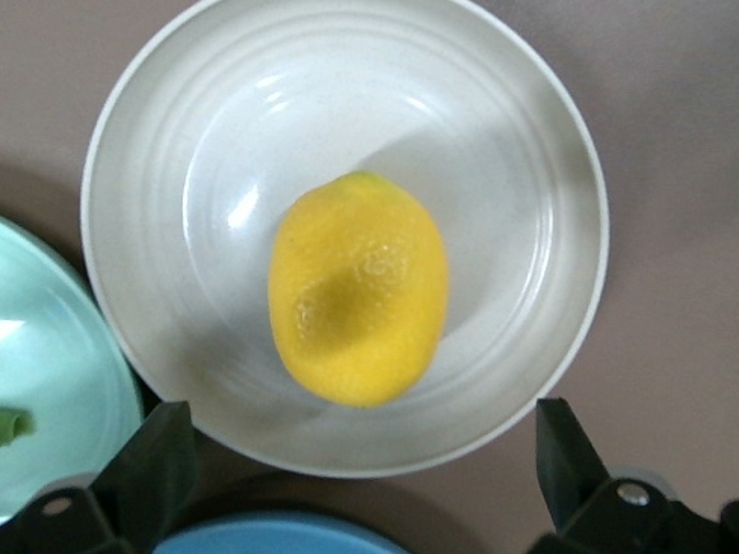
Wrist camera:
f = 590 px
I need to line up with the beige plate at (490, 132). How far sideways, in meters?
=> Looks like 0.044 meters right.
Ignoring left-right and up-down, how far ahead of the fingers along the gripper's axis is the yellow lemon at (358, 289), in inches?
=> About 0.6 inches along the axis.
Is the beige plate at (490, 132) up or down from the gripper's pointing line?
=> The gripper should go up.
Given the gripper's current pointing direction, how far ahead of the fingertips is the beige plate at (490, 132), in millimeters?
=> Something like 64 millimeters.
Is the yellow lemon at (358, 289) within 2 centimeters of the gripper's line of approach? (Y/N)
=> N
